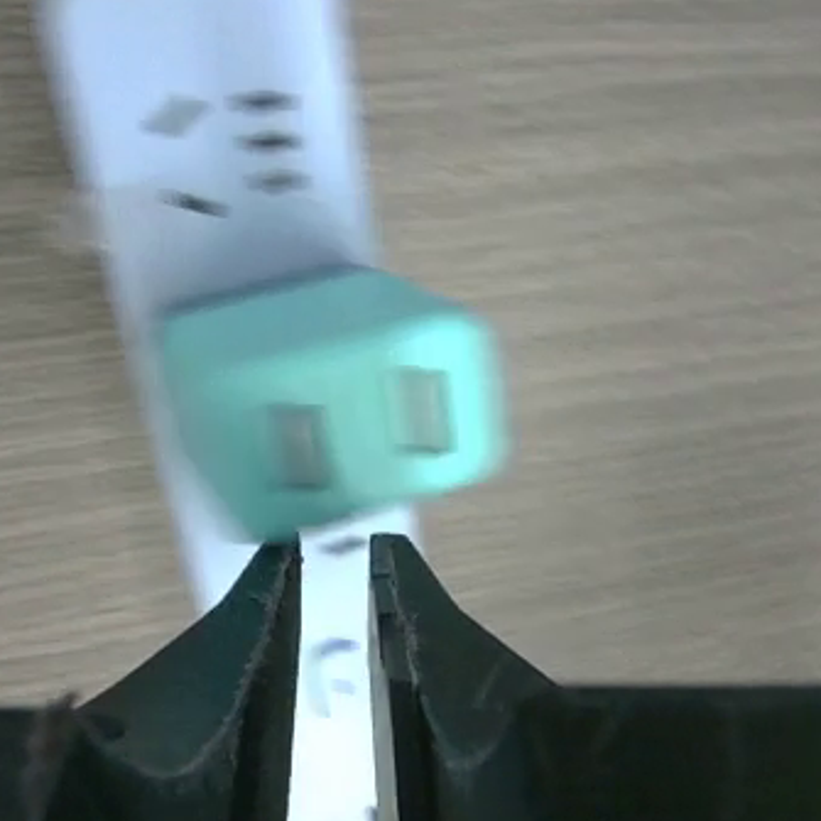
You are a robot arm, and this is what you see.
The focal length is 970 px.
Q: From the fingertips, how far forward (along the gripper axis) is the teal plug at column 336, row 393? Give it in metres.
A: about 0.006 metres
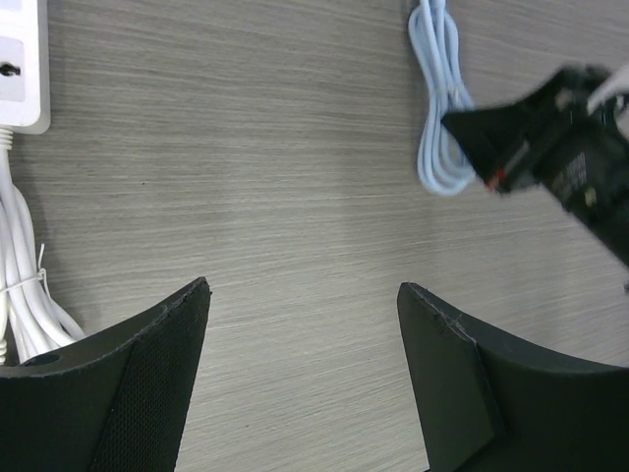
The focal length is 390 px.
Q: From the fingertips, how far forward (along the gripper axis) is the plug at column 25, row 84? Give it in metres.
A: about 0.128 metres
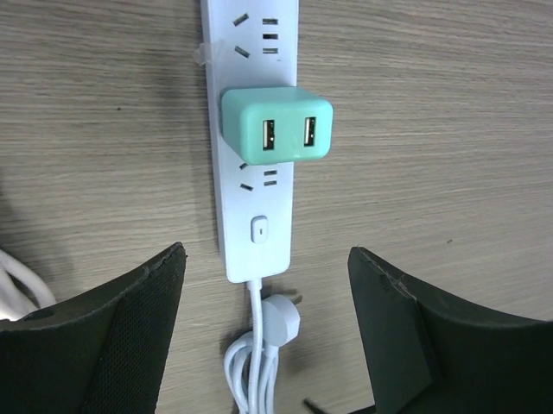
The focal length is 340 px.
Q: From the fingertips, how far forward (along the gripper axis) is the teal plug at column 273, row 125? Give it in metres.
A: about 0.030 metres
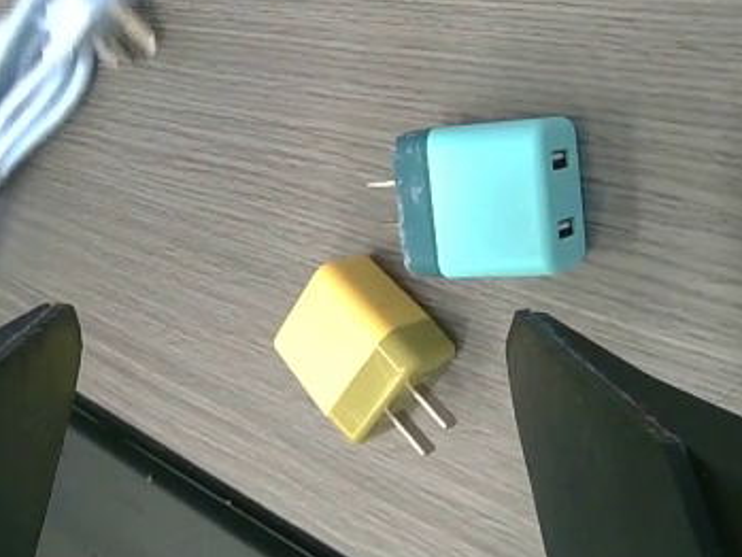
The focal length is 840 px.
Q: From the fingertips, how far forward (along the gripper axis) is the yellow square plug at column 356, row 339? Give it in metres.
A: about 0.051 metres
